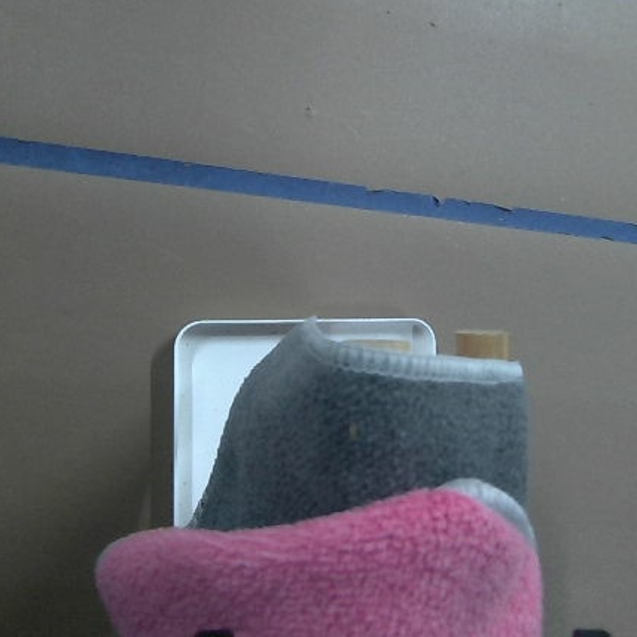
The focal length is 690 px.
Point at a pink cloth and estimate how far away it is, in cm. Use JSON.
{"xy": [421, 563], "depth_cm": 14.6}
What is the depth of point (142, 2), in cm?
27.0
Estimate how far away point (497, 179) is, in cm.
31.4
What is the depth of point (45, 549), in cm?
25.1
